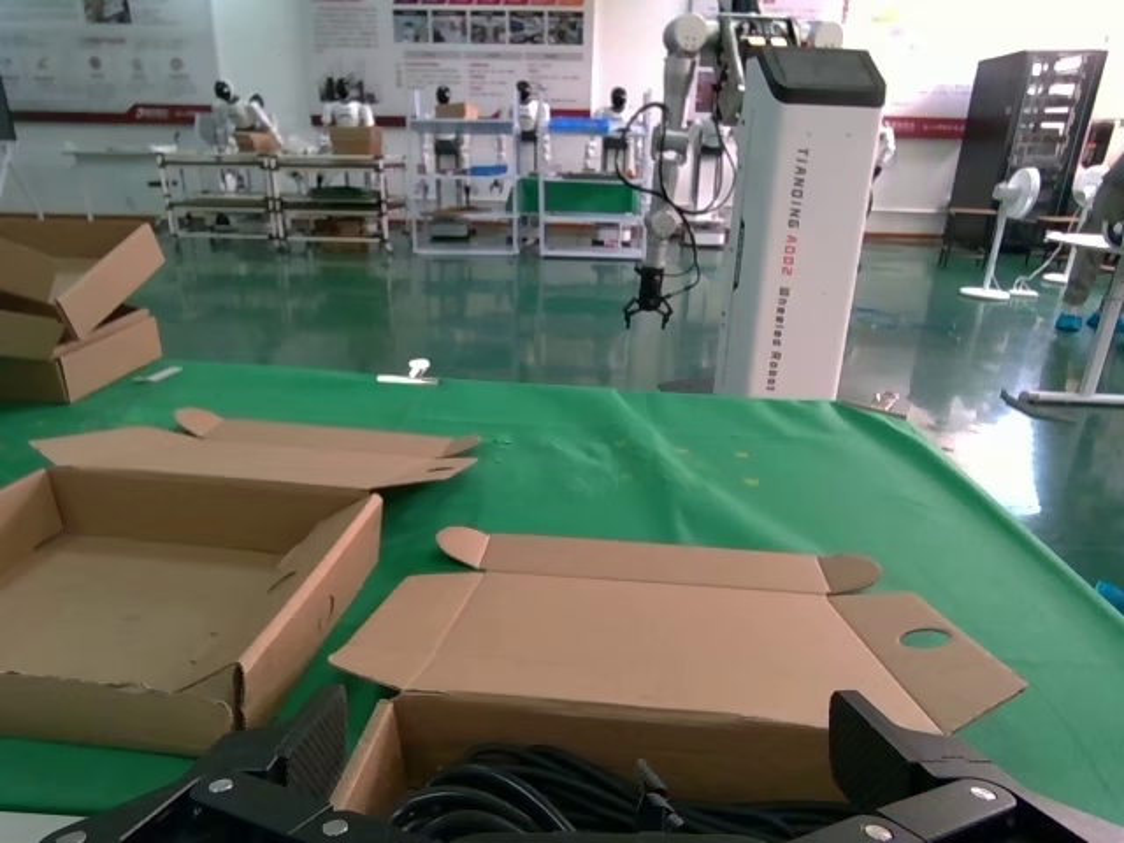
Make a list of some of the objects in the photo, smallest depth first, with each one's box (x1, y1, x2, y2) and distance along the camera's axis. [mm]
- black cable: [392, 745, 855, 843], 267 mm
- open cardboard box: [330, 527, 1026, 817], 341 mm
- open cardboard box: [0, 411, 474, 753], 434 mm
- open cardboard box: [0, 220, 163, 404], 694 mm
- white humanoid robot: [625, 12, 885, 399], 1466 mm
- white fan: [959, 167, 1041, 302], 4037 mm
- black metal rack: [947, 51, 1106, 249], 4889 mm
- white humanoid robot: [513, 81, 551, 174], 5117 mm
- metal shelf: [407, 118, 516, 135], 5206 mm
- white humanoid robot: [585, 86, 641, 177], 5221 mm
- white humanoid robot: [321, 79, 364, 128], 5261 mm
- white humanoid robot: [213, 81, 283, 153], 5279 mm
- white humanoid robot: [423, 86, 471, 241], 5294 mm

